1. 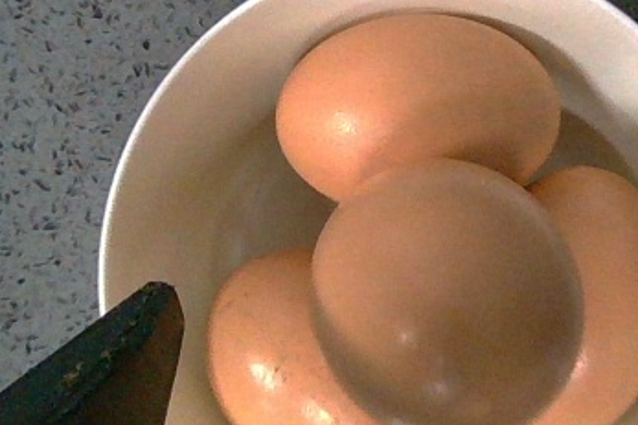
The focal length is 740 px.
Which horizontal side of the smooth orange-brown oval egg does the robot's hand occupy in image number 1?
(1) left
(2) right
1
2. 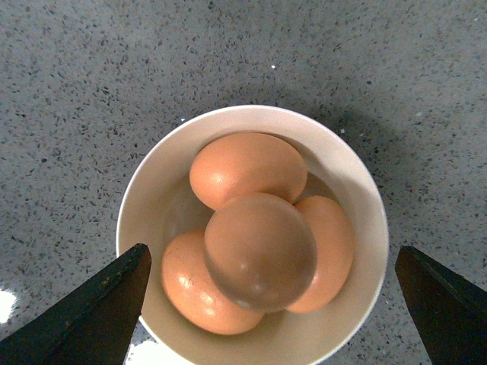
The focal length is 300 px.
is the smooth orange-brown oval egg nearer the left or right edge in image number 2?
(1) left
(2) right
2
